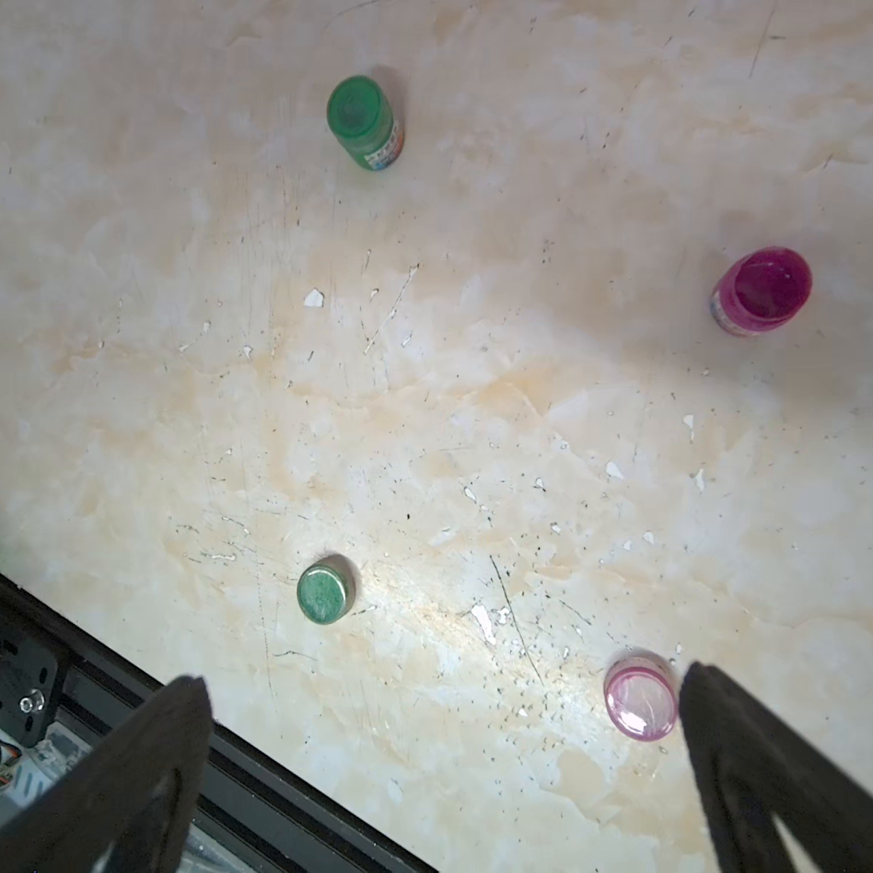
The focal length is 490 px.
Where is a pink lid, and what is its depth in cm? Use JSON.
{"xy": [642, 701], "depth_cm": 24.1}
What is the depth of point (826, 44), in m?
0.23
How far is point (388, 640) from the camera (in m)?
0.29
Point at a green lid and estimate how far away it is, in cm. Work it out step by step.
Pixel: (326, 586)
Endpoints: (299, 604), (350, 580)
Size in the image = √((350 - 299)² + (604 - 580)²) = 56 px
True size ≈ 3.5 cm
Depth = focal length × true size / size in the image = 490 × 3.5 / 56 = 30.6 cm
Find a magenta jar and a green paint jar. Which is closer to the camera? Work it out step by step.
Magenta jar: pixel (762, 289), depth ≈ 21.6 cm
Green paint jar: pixel (365, 125), depth ≈ 26.2 cm
Comparison: 21.6 < 26.2
Answer: magenta jar
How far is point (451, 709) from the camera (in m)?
0.28
